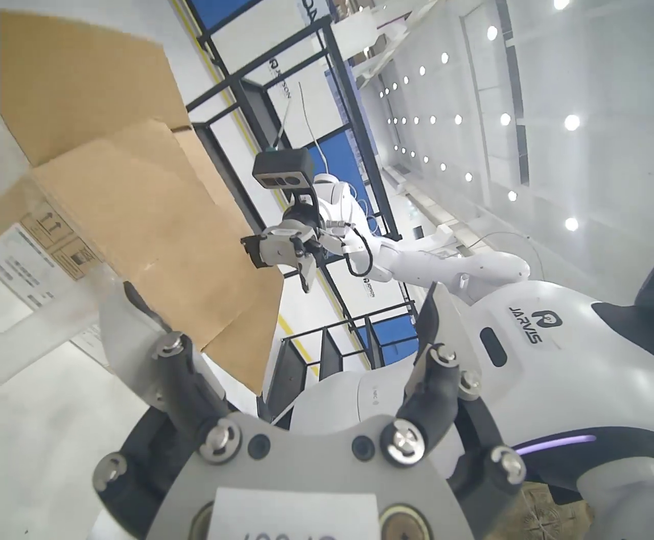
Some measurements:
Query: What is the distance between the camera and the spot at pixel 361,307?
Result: about 4.02 m
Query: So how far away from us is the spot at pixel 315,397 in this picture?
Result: about 0.56 m
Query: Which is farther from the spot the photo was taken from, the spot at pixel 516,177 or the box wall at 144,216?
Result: the spot at pixel 516,177
